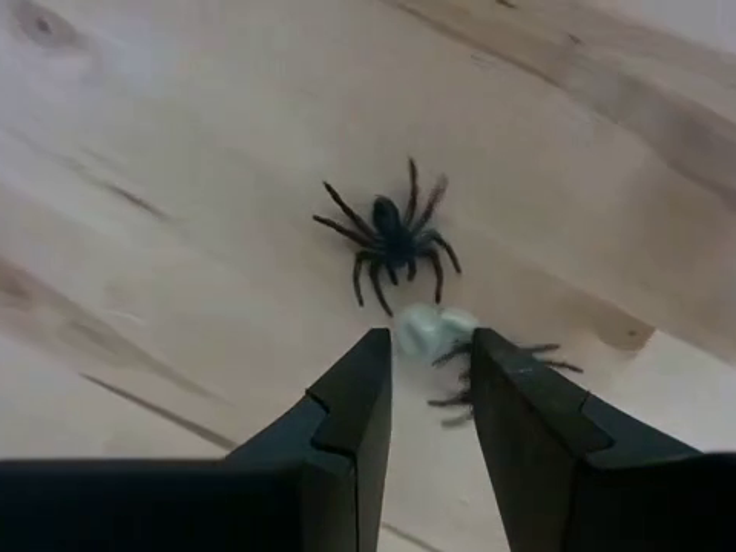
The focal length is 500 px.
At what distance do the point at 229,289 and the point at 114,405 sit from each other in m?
0.053

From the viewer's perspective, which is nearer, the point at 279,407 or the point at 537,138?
the point at 537,138

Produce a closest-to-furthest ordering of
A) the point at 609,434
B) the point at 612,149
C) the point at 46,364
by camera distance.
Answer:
the point at 609,434 < the point at 612,149 < the point at 46,364

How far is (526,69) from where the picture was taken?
0.100 meters

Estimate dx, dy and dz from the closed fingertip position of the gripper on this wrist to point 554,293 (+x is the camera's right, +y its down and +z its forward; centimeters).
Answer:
(2.7, -1.4, 0.4)

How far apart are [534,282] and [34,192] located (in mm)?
125

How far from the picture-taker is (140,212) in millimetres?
125

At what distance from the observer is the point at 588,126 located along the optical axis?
0.331ft

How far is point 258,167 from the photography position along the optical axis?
116mm

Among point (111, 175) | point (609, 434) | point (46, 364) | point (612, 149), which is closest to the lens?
point (609, 434)

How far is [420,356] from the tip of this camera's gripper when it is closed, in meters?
0.014

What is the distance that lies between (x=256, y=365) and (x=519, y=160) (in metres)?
0.083

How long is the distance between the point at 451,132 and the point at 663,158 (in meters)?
0.044

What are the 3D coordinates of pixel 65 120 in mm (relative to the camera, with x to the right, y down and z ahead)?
(-72, -37, 122)

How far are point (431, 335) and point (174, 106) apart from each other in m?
0.079

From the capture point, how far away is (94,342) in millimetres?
140

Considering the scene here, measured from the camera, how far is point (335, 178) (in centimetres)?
11.4

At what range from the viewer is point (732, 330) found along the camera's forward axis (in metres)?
0.108

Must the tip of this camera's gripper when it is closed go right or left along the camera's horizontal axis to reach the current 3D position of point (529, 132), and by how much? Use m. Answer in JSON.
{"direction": "right", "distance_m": 0.018}

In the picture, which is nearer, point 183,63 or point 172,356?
point 183,63

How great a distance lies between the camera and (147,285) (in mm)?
131

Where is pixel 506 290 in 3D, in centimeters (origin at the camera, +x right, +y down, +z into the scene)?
(3.2, 0.3, 11.4)

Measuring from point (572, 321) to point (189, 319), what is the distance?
0.096 metres

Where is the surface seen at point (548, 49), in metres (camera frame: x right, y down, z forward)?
(0.036, -0.046, 0.098)

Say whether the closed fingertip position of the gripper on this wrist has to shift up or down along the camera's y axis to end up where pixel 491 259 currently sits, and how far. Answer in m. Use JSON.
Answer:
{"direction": "up", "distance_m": 0.022}

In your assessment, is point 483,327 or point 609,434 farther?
point 483,327

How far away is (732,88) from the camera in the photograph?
0.094m
